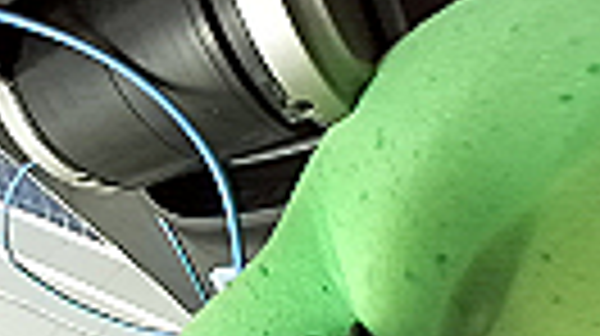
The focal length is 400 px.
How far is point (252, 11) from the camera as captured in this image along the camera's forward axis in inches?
5.19

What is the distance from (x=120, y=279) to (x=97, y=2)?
0.880 m

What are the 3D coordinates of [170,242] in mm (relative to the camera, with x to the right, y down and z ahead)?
(-107, 62, 335)

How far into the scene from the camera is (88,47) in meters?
0.154

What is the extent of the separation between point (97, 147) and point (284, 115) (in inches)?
3.74

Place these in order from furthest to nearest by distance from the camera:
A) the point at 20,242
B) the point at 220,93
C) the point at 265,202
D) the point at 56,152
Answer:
the point at 20,242 > the point at 265,202 > the point at 56,152 > the point at 220,93

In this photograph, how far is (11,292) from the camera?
0.849 metres

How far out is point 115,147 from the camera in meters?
0.188

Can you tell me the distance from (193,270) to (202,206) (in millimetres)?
73

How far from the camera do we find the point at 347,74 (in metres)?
0.148

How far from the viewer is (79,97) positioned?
0.177 m

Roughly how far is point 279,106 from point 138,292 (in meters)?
0.870

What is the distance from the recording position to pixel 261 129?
0.541ft

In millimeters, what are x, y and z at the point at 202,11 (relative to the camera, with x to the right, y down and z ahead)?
(-34, -55, 140)

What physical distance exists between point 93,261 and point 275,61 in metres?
0.960

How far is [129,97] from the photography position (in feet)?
0.550

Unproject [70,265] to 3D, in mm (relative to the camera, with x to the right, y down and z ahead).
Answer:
(-519, 221, 922)

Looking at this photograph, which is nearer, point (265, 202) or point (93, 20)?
point (93, 20)

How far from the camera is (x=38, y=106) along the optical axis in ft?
0.618

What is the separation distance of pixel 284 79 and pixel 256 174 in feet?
0.514

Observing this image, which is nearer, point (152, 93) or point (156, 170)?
point (152, 93)

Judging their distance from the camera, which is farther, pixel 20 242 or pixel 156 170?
pixel 20 242

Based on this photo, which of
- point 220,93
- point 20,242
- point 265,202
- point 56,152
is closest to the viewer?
point 220,93
